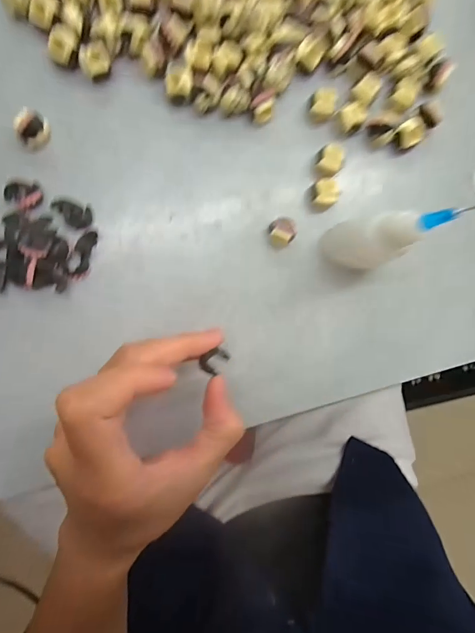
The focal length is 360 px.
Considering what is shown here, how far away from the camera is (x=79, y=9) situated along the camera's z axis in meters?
0.186

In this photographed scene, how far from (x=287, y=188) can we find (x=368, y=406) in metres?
0.296

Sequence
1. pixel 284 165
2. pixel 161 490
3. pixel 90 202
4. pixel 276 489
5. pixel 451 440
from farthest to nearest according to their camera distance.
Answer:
pixel 451 440, pixel 276 489, pixel 284 165, pixel 90 202, pixel 161 490

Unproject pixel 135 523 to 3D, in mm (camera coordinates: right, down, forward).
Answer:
(-47, 94, 166)

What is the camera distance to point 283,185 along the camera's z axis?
21.9 centimetres

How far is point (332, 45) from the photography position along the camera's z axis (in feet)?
0.672

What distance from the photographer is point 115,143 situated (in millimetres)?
206

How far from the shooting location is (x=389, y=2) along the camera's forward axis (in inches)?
8.25

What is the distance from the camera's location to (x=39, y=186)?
19.6 cm

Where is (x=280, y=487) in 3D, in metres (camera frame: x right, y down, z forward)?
(0.043, 0.173, 0.374)

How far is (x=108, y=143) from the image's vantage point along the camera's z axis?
205 mm

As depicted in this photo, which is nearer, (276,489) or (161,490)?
(161,490)

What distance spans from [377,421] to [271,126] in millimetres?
337

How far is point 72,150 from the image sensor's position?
20.0 cm

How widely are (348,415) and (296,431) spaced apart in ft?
0.199

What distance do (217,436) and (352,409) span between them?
278mm

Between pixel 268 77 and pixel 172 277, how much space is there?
4.99 inches

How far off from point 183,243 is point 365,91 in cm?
14.0

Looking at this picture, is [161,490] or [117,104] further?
[117,104]

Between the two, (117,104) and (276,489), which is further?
(276,489)

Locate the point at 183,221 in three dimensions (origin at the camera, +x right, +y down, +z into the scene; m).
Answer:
(-0.033, -0.057, 0.212)

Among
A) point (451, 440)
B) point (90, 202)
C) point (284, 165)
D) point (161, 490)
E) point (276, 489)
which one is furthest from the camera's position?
point (451, 440)

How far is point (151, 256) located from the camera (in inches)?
8.29
